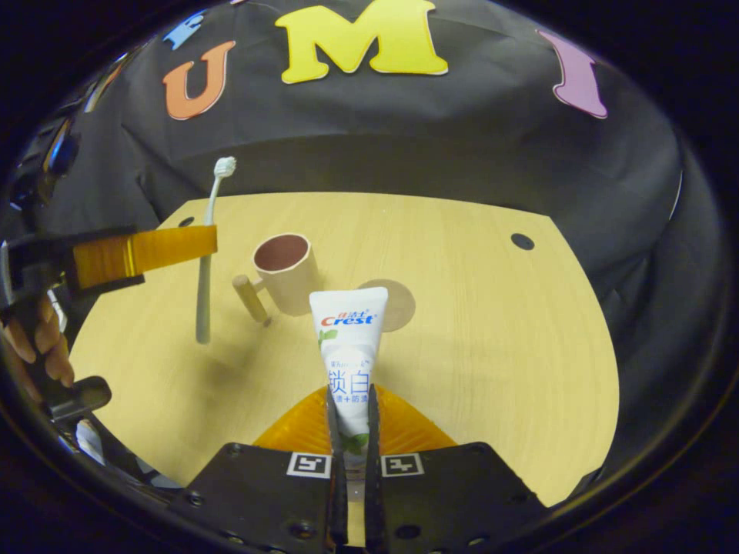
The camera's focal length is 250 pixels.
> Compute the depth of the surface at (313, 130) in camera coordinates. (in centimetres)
39.0 cm
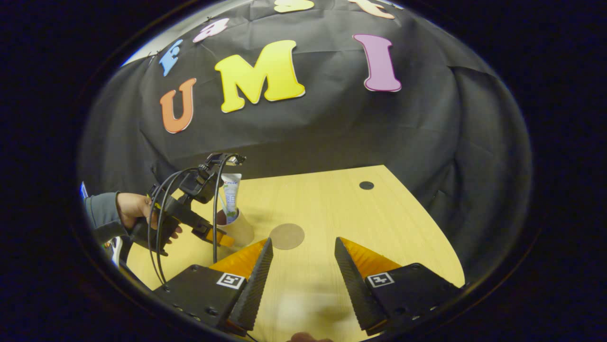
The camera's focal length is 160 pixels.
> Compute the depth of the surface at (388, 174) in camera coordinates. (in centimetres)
53.4 cm
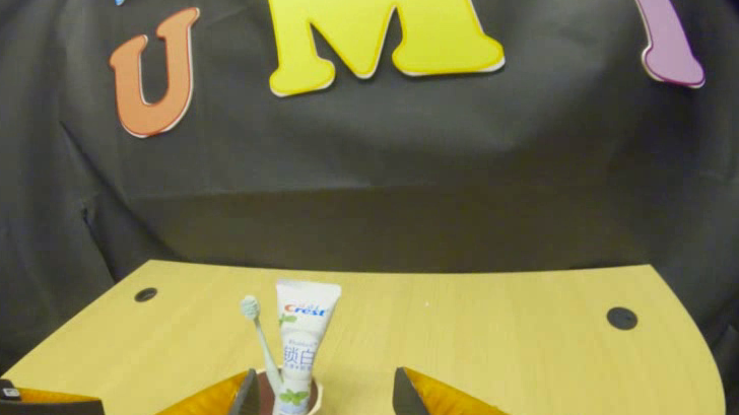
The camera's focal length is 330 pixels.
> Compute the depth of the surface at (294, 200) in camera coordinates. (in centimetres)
54.0 cm
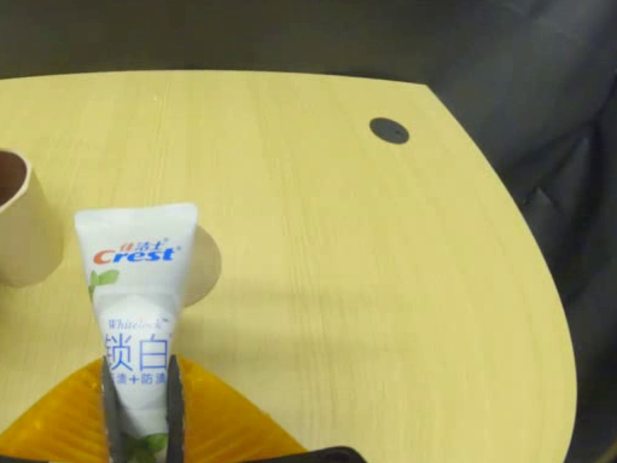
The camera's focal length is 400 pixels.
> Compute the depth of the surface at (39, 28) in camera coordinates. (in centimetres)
33.5 cm
